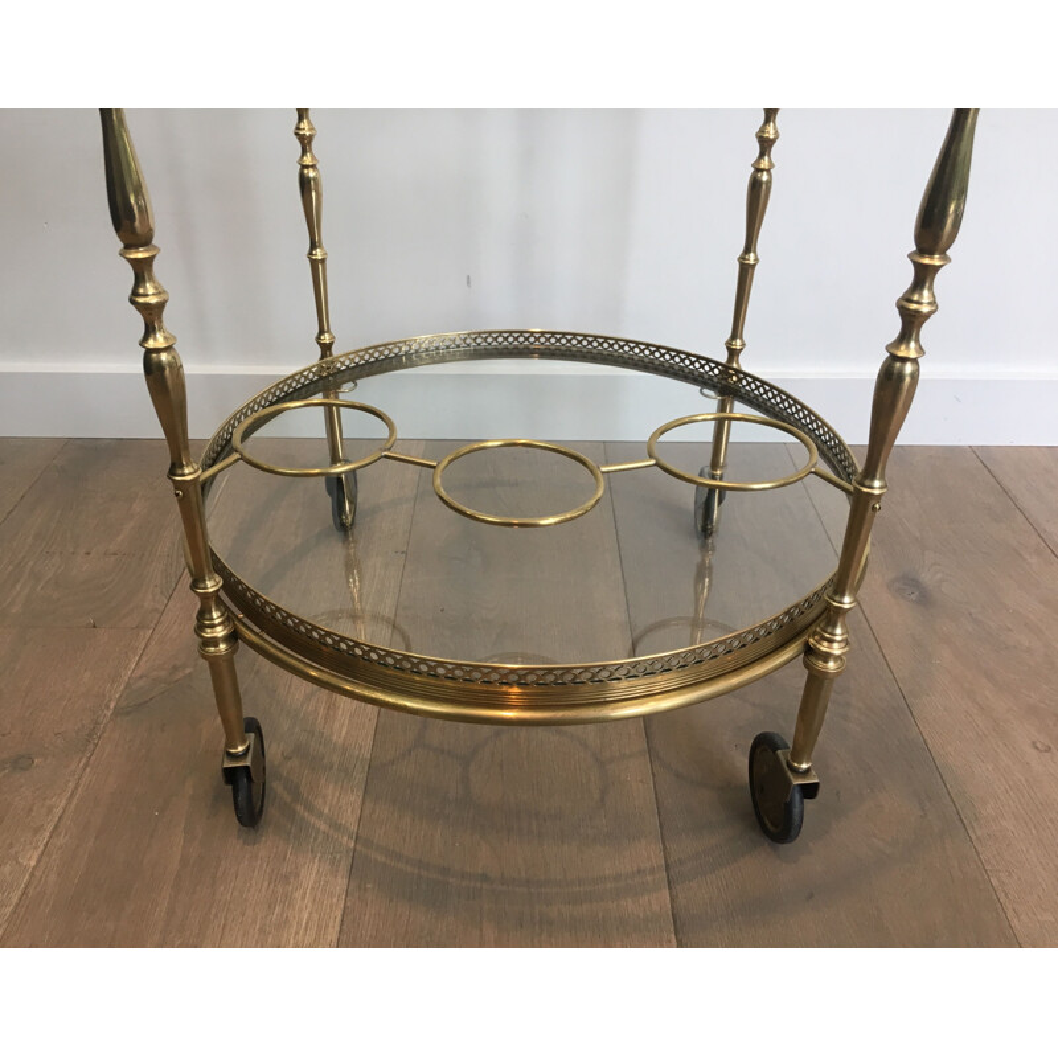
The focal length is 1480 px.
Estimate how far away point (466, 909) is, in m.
0.900
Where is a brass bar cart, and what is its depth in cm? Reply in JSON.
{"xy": [530, 672], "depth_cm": 82.8}
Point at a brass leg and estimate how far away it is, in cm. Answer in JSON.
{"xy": [866, 491], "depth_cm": 81.8}
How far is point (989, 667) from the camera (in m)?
1.092
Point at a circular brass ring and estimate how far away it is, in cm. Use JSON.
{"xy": [519, 521], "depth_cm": 87.4}
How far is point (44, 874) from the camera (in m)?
0.912
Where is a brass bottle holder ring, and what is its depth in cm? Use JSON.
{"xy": [726, 482], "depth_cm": 91.1}
